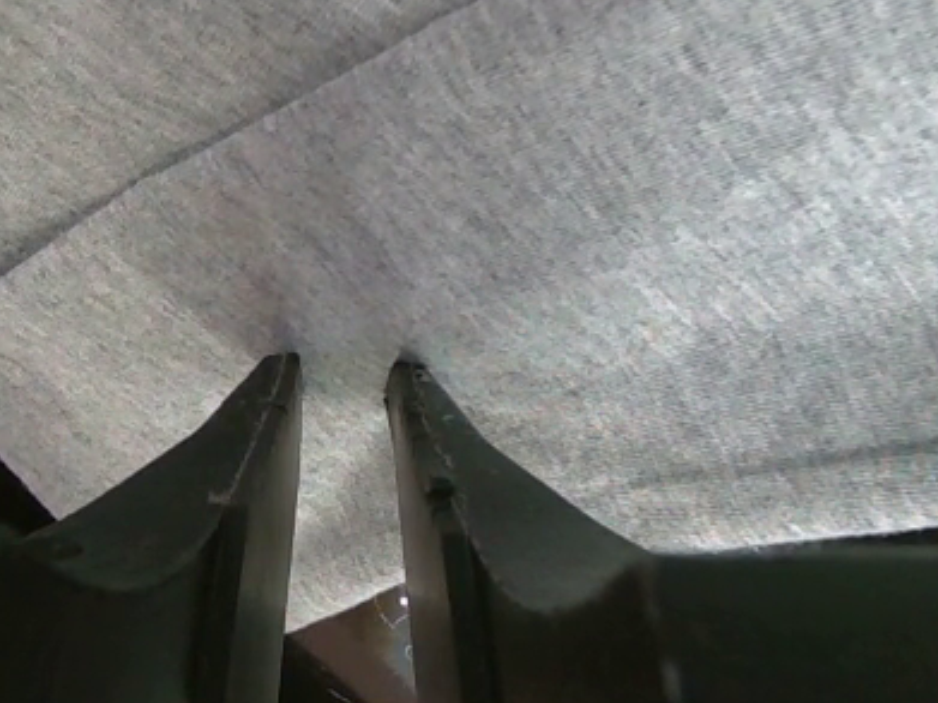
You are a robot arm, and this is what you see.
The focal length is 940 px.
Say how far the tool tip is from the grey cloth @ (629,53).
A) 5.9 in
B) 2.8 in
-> B
